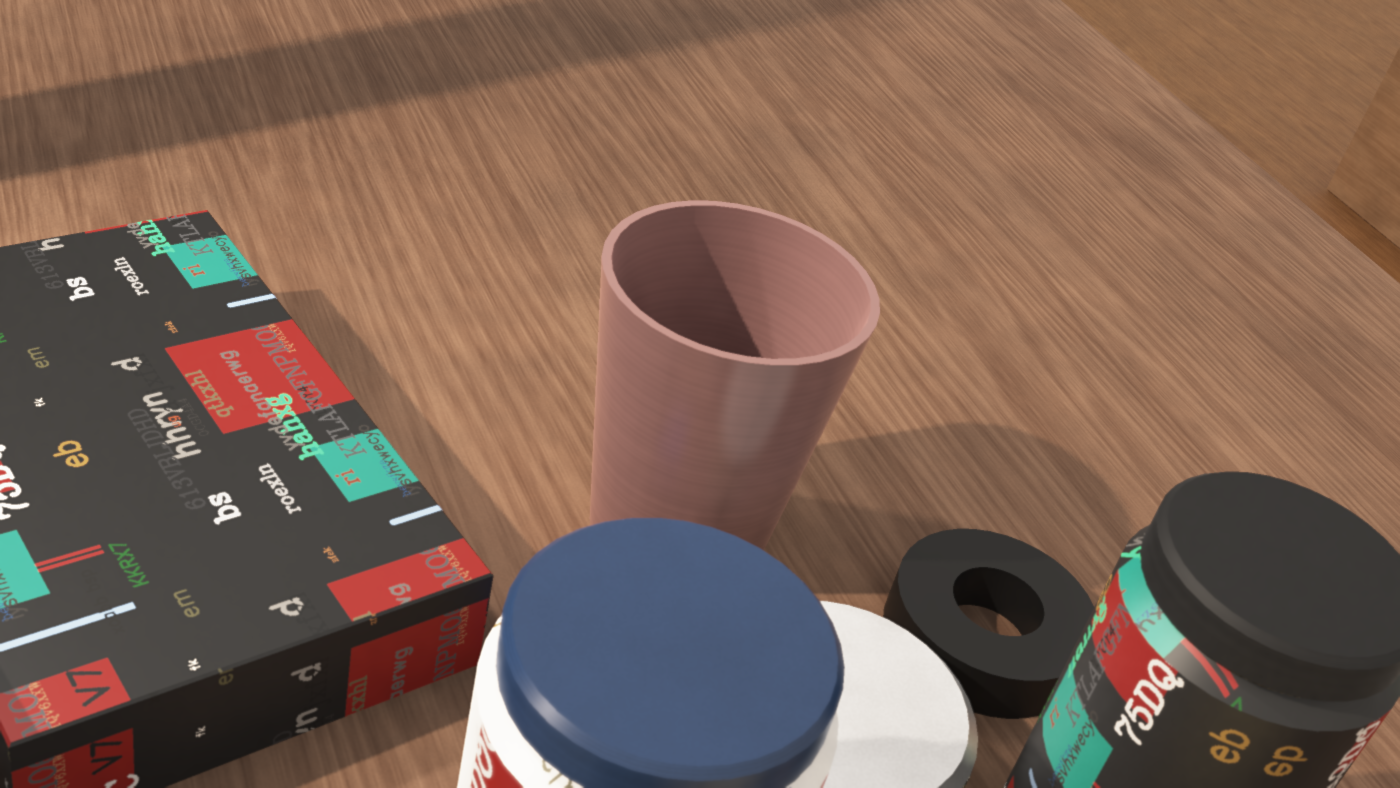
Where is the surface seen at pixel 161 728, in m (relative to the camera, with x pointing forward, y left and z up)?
(0.410, 0.142, -0.088)

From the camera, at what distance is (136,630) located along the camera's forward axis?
16.35 inches

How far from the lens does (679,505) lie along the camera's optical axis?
49.5 centimetres

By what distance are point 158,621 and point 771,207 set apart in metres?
0.40

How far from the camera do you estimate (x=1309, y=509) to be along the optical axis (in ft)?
1.28

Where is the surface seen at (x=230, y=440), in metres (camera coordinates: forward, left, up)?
(0.480, 0.145, -0.014)

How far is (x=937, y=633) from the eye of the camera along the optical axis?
50.7 cm

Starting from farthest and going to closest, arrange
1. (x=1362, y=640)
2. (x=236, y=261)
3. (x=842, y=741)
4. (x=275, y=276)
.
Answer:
(x=275, y=276) → (x=236, y=261) → (x=842, y=741) → (x=1362, y=640)

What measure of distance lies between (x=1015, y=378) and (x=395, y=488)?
30.0 centimetres

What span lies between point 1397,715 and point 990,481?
0.543 ft

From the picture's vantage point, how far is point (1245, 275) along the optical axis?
781 millimetres

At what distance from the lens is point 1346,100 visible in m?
3.04

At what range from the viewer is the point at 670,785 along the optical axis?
30.6 cm

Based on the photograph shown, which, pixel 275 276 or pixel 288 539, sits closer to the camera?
pixel 288 539

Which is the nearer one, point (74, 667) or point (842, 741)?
point (74, 667)

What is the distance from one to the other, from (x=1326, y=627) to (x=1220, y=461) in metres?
0.30

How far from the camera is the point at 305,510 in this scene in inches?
18.23
